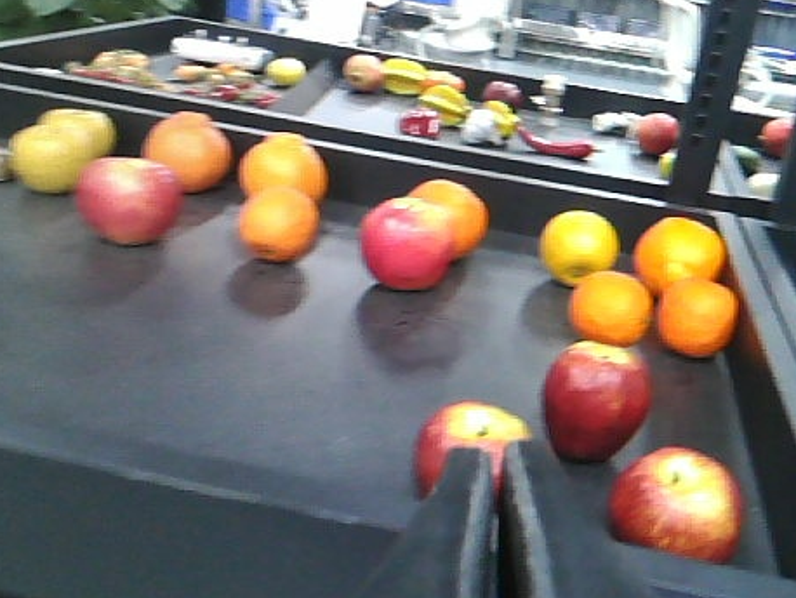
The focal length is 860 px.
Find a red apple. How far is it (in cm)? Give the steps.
Pixel: (675, 498)
Edges: (614, 484), (741, 515)
Span in pixels = √((741 - 614)² + (515 - 484)²) = 131 px
True span ≈ 7.2 cm
Depth = focal length × true span / span in pixels = 860 × 7.2 / 131 = 47.3 cm
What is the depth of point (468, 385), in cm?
71.2
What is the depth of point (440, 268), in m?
0.87
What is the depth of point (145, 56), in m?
1.77
